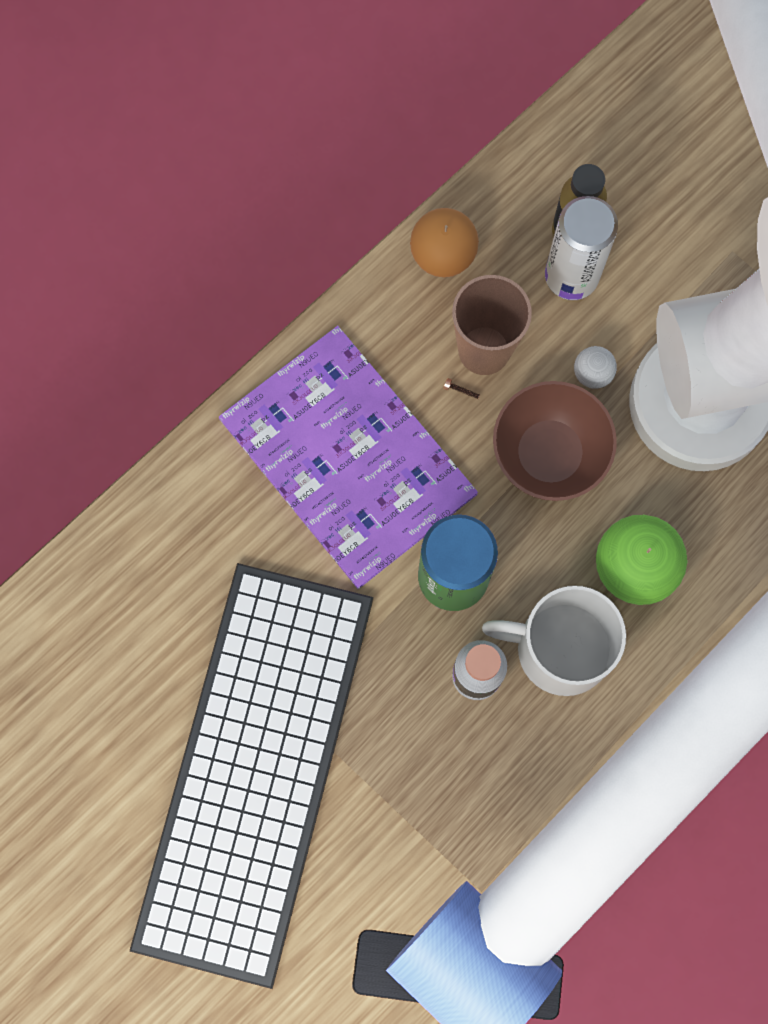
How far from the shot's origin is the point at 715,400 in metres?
1.39

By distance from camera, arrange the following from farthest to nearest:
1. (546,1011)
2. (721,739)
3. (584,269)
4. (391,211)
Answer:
(391,211) → (584,269) → (546,1011) → (721,739)

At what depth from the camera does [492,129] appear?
2565 mm

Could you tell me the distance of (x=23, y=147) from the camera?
2.55 metres

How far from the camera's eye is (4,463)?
8.025 feet

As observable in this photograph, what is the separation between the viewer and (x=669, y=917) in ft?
7.58

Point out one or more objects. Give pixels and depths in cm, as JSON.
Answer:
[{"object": "can", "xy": [456, 562], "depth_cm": 142.8}, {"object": "bottle", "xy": [479, 670], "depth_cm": 143.6}]

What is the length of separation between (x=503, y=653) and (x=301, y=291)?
1156 mm

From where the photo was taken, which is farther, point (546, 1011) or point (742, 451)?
point (742, 451)

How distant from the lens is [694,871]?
7.622ft

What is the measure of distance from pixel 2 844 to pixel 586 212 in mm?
769

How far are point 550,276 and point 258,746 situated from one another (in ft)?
1.70

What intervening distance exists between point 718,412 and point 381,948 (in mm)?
563

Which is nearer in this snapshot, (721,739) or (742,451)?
(721,739)

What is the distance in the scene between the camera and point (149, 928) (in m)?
1.46

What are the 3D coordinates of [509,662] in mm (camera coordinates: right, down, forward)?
(115, 138, 1532)

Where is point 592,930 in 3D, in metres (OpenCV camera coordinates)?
(0.288, 0.578, 2.305)

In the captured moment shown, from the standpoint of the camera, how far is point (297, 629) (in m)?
1.52
